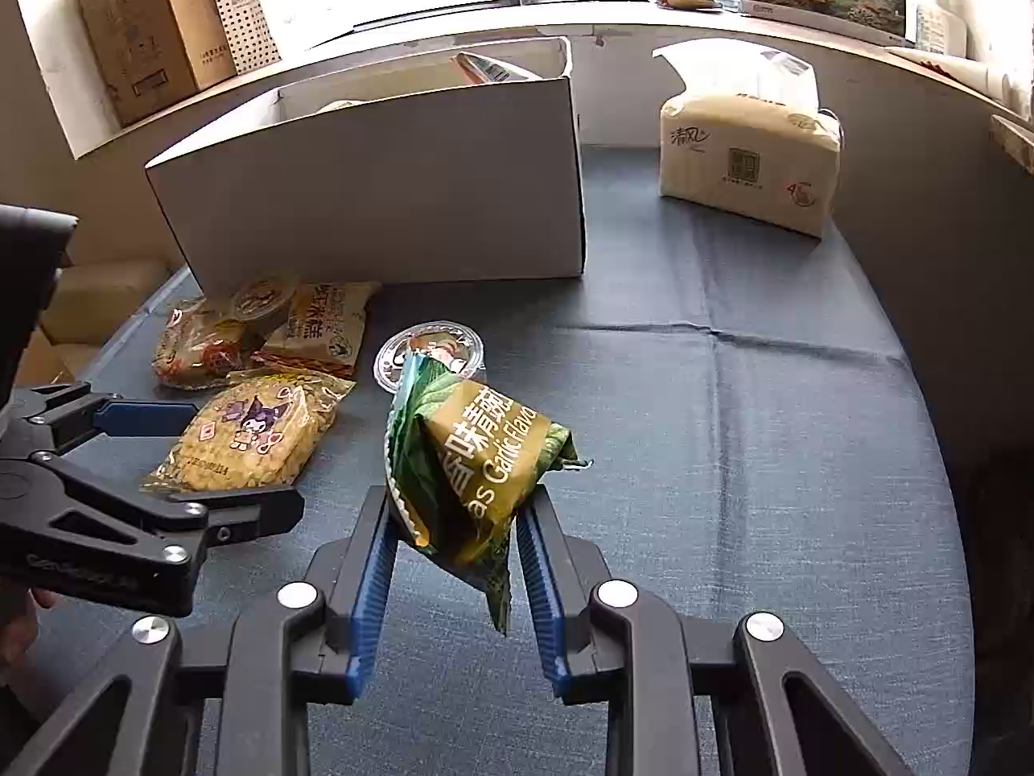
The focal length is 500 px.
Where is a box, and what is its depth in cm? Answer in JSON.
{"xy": [441, 179], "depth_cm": 25.6}
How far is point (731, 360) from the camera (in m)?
0.215
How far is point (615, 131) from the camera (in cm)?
44.1
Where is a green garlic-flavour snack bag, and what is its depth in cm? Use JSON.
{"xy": [467, 451], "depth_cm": 10.2}
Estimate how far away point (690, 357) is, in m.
0.222
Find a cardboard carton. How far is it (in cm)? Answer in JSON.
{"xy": [150, 15], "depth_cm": 57.3}
